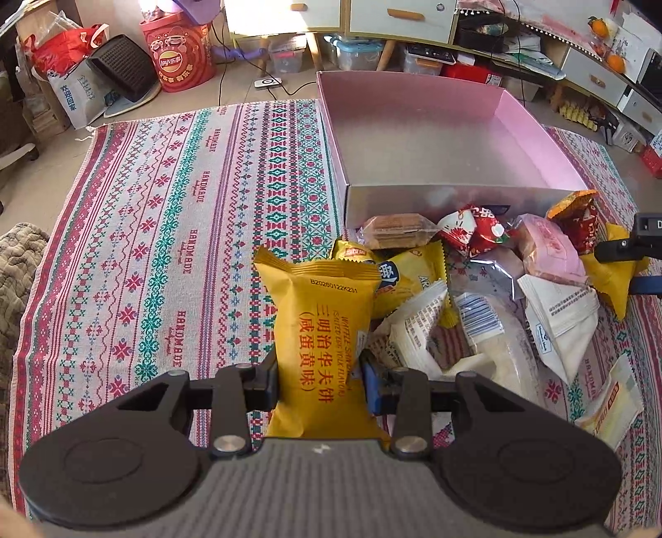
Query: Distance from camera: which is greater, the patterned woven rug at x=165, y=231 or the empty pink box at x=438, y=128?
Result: The empty pink box.
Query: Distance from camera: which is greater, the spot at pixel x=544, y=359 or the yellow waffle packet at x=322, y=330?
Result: The spot at pixel x=544, y=359.
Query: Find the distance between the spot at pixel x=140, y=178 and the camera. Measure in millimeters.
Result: 262mm.
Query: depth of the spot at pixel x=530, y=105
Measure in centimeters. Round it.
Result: 96cm.
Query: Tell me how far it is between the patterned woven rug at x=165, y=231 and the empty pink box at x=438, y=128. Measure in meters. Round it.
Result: 0.30m.
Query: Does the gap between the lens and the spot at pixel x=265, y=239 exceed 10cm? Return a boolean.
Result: True
